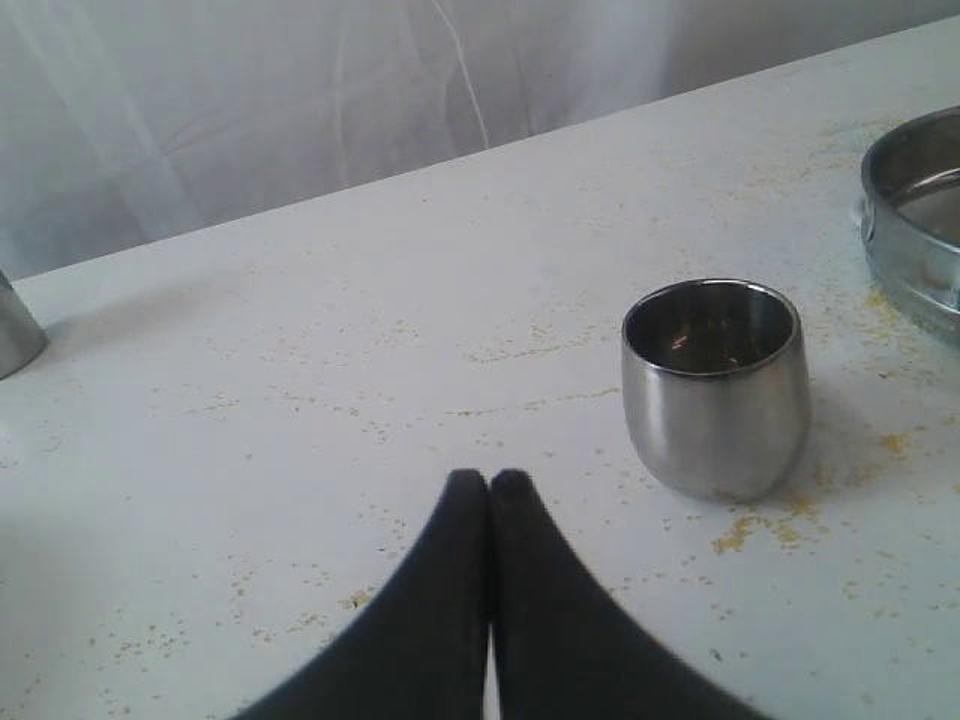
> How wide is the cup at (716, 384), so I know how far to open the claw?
7.1 cm
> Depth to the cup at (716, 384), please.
27.2 cm
